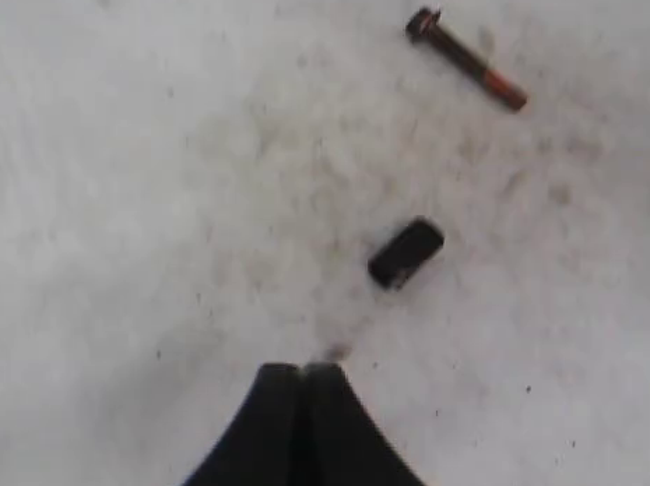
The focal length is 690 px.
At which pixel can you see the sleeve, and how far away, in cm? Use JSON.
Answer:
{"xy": [407, 253], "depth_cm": 30.5}

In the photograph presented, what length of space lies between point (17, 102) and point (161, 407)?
0.139 meters

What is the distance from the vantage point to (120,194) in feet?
0.930

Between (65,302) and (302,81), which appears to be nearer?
(65,302)

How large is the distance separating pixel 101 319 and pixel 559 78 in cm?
27.5

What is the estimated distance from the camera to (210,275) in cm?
28.7

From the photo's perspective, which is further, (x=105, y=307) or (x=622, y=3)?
(x=622, y=3)

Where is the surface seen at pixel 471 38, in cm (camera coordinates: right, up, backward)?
(7.9, 11.1, -37.5)

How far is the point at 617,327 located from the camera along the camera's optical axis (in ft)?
1.151

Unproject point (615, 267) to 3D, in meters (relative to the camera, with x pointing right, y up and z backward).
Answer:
(0.147, -0.012, -0.362)

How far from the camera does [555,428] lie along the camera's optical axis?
323 mm

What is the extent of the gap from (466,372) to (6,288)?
7.74 inches

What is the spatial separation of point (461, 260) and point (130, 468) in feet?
0.568

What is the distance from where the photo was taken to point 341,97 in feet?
1.102

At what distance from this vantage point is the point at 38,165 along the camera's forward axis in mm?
275

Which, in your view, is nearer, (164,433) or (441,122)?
(164,433)

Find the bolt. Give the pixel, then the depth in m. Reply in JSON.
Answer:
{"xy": [466, 57], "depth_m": 0.356}

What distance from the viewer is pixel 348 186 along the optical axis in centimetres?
32.2

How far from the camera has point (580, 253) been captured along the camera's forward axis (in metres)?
0.357
